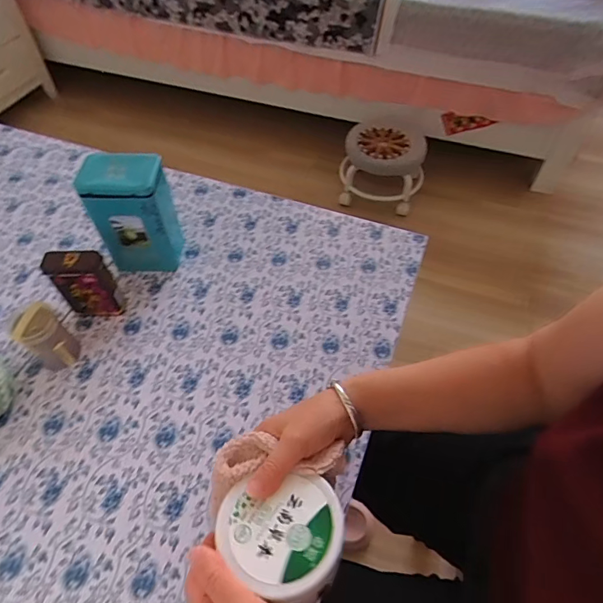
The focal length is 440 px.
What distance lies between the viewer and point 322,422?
1.144 ft

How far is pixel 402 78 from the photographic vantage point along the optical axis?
1.466 m

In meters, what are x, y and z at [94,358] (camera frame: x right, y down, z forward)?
(-0.243, 0.067, 0.512)

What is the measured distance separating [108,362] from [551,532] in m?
0.454

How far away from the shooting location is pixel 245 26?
1.514 meters

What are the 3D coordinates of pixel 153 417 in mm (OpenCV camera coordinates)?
(-159, 125, 470)

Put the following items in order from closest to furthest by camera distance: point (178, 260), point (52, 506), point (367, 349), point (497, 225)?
point (52, 506)
point (367, 349)
point (178, 260)
point (497, 225)

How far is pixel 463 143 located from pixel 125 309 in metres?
1.465

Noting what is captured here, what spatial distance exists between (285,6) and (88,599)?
1598 millimetres

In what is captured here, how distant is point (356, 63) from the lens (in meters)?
1.489

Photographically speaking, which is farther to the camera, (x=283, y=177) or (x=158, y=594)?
(x=283, y=177)

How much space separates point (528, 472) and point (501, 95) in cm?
147.1

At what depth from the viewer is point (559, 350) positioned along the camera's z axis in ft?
1.137

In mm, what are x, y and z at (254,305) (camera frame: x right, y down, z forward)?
(-61, 5, 558)

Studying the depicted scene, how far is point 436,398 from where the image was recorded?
37.6cm

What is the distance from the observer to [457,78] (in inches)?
56.31

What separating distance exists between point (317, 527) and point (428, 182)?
1.467 m

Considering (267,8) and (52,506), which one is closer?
(52,506)

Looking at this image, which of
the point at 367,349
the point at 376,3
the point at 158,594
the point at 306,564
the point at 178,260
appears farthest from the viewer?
the point at 376,3

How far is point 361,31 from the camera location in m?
1.413

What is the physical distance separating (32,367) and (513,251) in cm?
145.8

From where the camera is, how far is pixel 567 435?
0.268 metres

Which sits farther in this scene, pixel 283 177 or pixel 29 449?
pixel 283 177
